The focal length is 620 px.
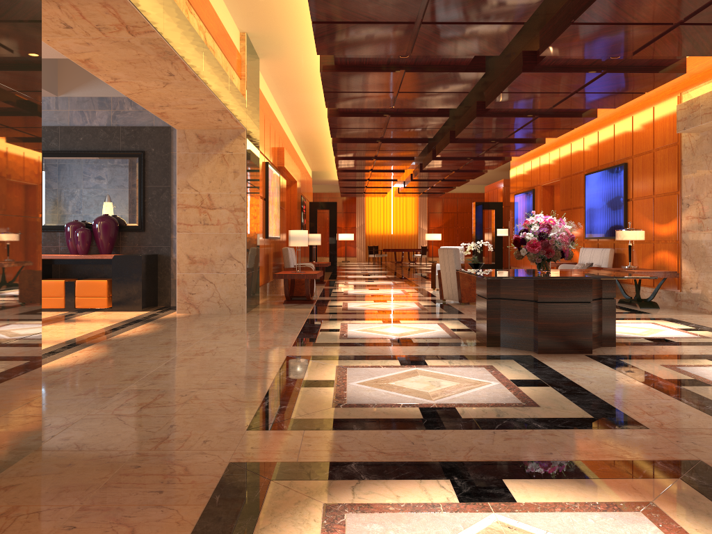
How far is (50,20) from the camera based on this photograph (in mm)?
4646

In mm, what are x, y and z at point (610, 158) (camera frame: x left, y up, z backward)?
(-5187, 1718, -12575)

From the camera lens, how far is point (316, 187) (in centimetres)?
3352

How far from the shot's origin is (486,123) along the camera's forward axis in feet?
37.8

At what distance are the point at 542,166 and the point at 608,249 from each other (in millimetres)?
5373

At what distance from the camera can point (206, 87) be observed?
668cm

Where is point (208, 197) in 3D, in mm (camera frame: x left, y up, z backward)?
(2194, 672, -9147)

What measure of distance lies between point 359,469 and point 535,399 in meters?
1.75

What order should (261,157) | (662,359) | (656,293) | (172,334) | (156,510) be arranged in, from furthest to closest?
(261,157) → (656,293) → (172,334) → (662,359) → (156,510)

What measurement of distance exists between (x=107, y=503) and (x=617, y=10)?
587 cm

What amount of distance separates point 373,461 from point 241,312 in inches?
252

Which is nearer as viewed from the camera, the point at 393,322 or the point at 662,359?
the point at 662,359

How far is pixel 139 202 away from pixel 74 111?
186cm

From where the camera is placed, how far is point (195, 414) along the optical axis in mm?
3813

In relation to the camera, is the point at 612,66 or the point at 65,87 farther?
the point at 65,87

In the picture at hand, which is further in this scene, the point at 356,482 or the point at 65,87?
the point at 65,87

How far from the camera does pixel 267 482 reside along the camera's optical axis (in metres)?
2.72

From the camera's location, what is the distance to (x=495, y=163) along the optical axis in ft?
57.2

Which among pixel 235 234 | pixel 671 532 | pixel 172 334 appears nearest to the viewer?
pixel 671 532

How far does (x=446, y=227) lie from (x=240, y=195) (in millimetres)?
25300

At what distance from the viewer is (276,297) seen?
11746mm

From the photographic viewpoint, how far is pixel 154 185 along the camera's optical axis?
401 inches

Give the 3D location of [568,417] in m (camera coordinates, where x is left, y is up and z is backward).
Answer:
(-1.29, -1.06, -3.74)
